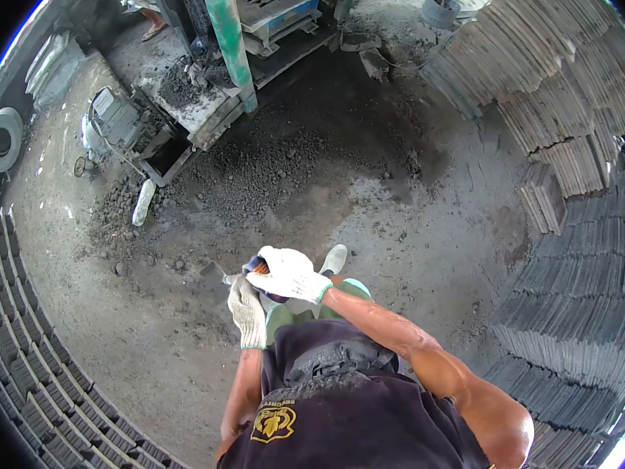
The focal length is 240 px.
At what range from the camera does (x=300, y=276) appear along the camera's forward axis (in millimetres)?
413

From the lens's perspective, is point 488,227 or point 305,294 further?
point 488,227

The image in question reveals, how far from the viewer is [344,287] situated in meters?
0.775

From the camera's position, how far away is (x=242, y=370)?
1.262ft

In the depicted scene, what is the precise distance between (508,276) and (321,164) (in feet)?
4.897

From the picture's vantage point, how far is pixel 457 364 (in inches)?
9.47

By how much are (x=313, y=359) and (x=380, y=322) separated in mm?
144

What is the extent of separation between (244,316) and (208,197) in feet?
3.246

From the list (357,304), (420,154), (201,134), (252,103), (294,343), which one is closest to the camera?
(357,304)

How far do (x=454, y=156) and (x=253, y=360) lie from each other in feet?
5.005

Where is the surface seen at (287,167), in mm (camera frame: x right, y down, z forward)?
(-140, -361, 1271)

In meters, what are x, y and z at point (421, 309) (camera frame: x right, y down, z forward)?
(0.647, 0.448, 1.283)

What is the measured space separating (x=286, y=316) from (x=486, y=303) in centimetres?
141.0

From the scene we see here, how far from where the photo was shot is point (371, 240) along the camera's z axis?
51.41 inches

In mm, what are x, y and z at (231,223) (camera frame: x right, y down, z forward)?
(-439, -60, 1247)

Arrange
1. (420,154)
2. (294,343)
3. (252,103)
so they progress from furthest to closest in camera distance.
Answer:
(420,154)
(252,103)
(294,343)

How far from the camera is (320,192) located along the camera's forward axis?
4.229 feet

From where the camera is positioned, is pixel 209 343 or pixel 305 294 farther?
pixel 209 343

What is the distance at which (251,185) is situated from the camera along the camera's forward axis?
4.144ft

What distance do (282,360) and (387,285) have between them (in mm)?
977

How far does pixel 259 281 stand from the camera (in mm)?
436

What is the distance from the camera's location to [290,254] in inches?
17.37
